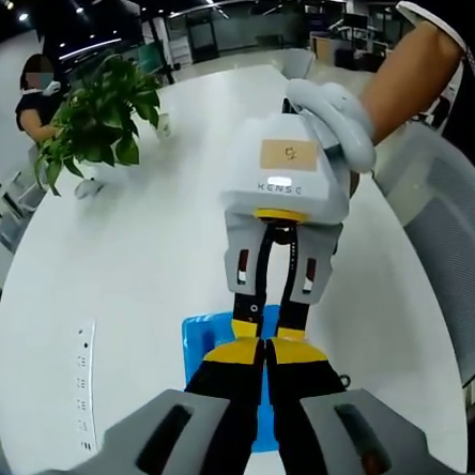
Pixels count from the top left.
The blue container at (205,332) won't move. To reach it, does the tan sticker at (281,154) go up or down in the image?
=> down
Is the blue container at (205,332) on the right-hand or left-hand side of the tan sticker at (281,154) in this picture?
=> left
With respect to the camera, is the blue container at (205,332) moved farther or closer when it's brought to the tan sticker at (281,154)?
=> closer
